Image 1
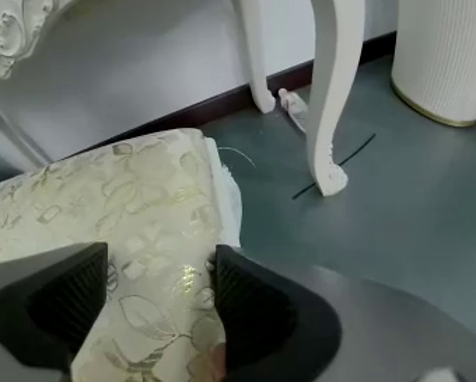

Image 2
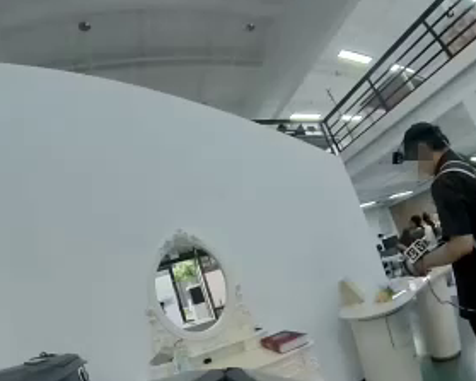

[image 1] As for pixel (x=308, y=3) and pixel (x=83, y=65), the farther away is pixel (x=308, y=3).
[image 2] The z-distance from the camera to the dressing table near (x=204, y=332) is 1.41 m.
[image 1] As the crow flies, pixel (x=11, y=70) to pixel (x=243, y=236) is 0.58 m.
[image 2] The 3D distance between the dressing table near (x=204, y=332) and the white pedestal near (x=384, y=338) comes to 1.16 m.
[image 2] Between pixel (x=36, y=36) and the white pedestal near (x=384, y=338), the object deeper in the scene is pixel (x=36, y=36).
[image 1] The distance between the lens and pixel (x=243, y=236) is 0.56 m.
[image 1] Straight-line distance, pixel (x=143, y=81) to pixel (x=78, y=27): 0.27 m.
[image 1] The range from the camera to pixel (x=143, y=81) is 0.59 m.
